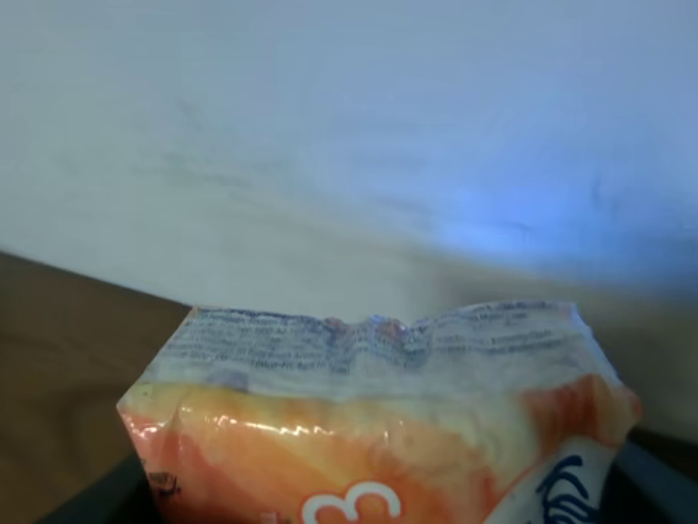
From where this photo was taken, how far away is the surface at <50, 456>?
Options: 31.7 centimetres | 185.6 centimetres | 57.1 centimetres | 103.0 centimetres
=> 31.7 centimetres
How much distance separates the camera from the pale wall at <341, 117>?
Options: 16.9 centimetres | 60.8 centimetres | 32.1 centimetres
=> 16.9 centimetres
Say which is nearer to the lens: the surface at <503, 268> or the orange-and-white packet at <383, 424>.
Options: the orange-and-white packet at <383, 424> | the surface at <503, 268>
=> the orange-and-white packet at <383, 424>
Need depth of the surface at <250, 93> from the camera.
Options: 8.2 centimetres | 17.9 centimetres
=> 17.9 centimetres
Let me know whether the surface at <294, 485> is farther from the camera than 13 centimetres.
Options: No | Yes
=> No
